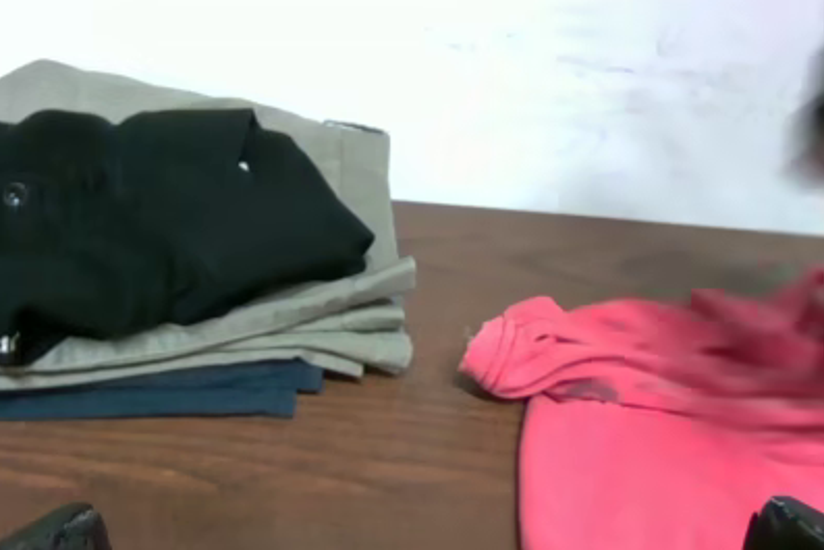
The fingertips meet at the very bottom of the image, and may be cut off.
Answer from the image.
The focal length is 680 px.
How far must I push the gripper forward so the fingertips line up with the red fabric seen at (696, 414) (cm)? 25.5
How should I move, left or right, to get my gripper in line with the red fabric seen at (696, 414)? right
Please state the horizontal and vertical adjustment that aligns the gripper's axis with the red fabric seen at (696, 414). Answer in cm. right by 15.7, down by 16.4
